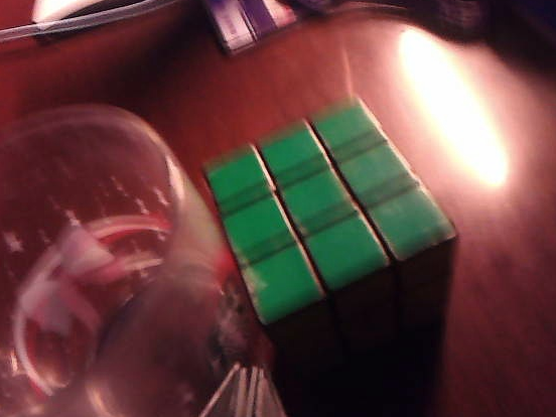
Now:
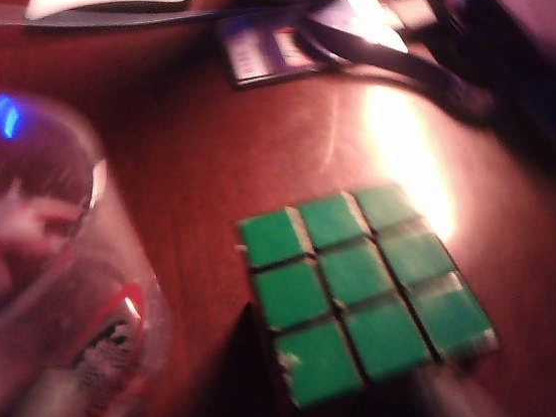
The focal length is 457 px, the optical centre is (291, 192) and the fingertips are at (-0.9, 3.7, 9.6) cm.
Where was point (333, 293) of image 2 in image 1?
[295, 219]
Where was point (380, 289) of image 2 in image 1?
[338, 206]
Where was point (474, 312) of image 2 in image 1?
[428, 207]
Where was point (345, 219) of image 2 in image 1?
[305, 146]
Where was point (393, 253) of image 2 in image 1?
[349, 168]
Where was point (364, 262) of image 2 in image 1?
[322, 184]
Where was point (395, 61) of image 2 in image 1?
out of view
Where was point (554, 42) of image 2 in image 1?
out of view
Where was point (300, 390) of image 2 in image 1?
[264, 309]
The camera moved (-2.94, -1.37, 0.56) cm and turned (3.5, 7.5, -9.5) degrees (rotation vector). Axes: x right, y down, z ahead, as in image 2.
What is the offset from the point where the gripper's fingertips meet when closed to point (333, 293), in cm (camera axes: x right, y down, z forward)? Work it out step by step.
In image 1: (295, 219)
Lens distortion: small
Without the rotation = (295, 219) rotated by (-3.5, -7.5, 9.5) degrees = (228, 243)
Parallax in x = 228 − 333 = -105 px
Pixels from centre = 228 − 291 = -63 px
Depth = (focal length × move right − pixels from centre × move ahead) ÷ parallax = (457 × (-2.94) − (-63) × 0.56) ÷ (-105) = (-1343.58 − (-35.28)) ÷ (-105) = -1308.3 ÷ (-105) = 12.5 cm
Right of the camera = (x − centre x) × depth ÷ focal length = (333 − 291) × 12.5 ÷ 457 = 1.1 cm
Down from the camera = (y − centre y) × depth ÷ focal length = (293 − 192) × 12.5 ÷ 457 = 2.8 cm
From the fingertips = (right, down, depth) − fingertips = (1.1, 2.8, 12.5) − (-0.9, 3.7, 9.6) = (2.0, -0.9, 2.9) cm
Would closing now pinch that exact spot? no
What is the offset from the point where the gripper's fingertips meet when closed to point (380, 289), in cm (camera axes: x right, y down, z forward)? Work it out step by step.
In image 1: (338, 206)
Lens distortion: small
Without the rotation = (338, 206) rotated by (-3.5, -7.5, 9.5) degrees = (273, 236)
Parallax in x = 273 − 380 = -107 px
Pixels from centre = 273 − 291 = -18 px
Depth = (focal length × move right − pixels from centre × move ahead) ÷ parallax = (457 × (-2.94) − (-18) × 0.56) ÷ (-107) = (-1343.58 − (-10.08)) ÷ (-107) = -1333.5 ÷ (-107) = 12.5 cm
Right of the camera = (x − centre x) × depth ÷ focal length = (380 − 291) × 12.5 ÷ 457 = 2.4 cm
Down from the camera = (y − centre y) × depth ÷ focal length = (289 − 192) × 12.5 ÷ 457 = 2.7 cm
From the fingertips = (right, down, depth) − fingertips = (2.4, 2.7, 12.5) − (-0.9, 3.7, 9.6) = (3.3, -1.0, 2.9) cm
Would closing now pinch that exact spot? no
